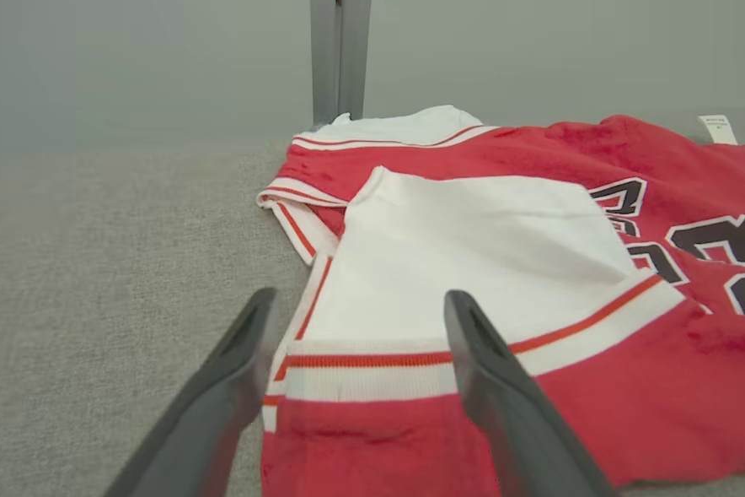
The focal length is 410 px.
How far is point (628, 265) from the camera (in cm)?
16.7
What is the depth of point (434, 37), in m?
0.559
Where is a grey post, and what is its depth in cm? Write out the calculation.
Position in the image: (329, 50)
Edges: (312, 59), (367, 59)
Span in pixels = 367 - 312 = 55 px
Physical span ~ 7.5 cm
Distance = focal length * physical span / span in pixels = 410 * 7.5 / 55 = 55.9 cm
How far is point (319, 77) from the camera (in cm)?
56.3
